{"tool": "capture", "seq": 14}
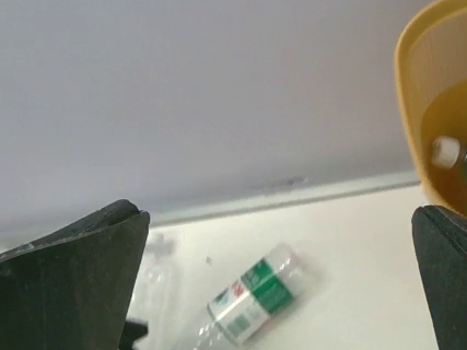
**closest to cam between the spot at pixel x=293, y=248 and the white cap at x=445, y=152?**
the white cap at x=445, y=152

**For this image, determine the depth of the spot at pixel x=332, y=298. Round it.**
around 60cm

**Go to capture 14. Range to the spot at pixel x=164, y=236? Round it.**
around 76cm

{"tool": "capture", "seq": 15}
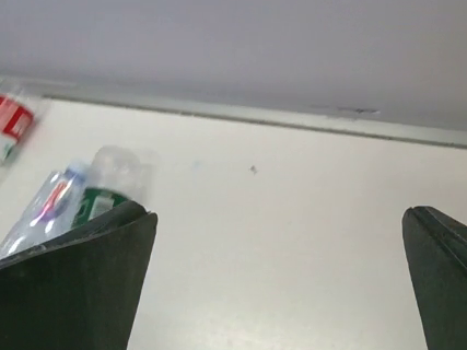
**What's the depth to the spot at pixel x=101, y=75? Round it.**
around 77cm

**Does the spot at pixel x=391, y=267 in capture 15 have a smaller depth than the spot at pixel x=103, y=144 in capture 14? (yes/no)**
yes

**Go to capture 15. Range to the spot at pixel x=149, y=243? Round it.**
around 15cm

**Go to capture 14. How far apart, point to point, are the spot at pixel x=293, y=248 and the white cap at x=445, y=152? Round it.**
around 26cm

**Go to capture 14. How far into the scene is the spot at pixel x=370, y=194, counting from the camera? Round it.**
around 65cm

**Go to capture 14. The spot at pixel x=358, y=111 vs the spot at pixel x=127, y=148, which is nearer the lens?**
the spot at pixel x=358, y=111

